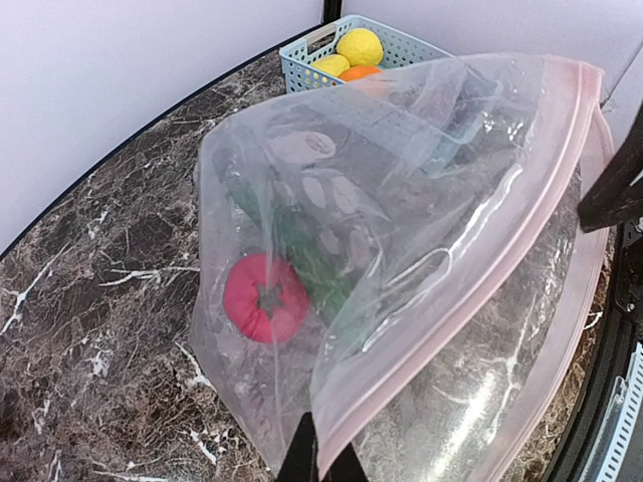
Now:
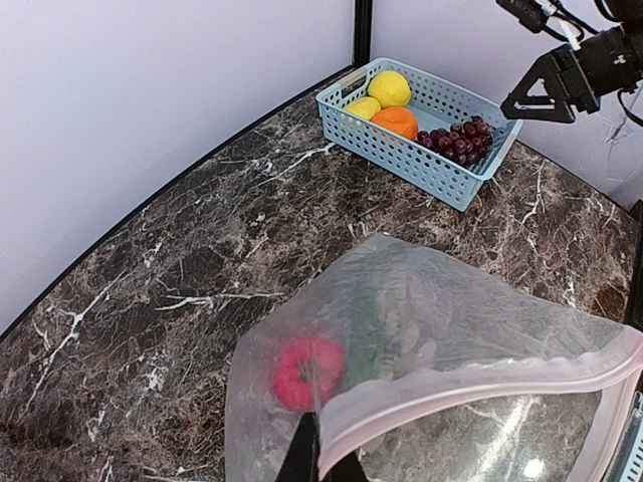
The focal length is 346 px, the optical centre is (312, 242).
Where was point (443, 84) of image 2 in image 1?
[418, 44]
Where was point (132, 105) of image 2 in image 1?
[77, 62]
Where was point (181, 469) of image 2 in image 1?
[131, 464]
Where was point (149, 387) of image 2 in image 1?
[93, 372]
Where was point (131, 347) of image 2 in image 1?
[74, 329]
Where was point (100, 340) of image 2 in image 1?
[43, 321]
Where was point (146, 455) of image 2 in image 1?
[94, 448]
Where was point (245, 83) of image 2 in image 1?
[204, 39]
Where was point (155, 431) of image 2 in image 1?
[102, 422]
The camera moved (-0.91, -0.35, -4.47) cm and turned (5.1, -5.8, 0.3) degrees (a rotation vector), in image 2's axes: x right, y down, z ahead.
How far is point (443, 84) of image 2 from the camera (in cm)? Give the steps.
Match in image 1: (418, 44)
Lens distortion: too large to triangulate
Depth ~ 54.7 cm
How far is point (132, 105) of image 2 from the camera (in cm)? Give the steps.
Match in image 1: (77, 62)
Lens distortion: too large to triangulate
Depth ~ 43.2 cm
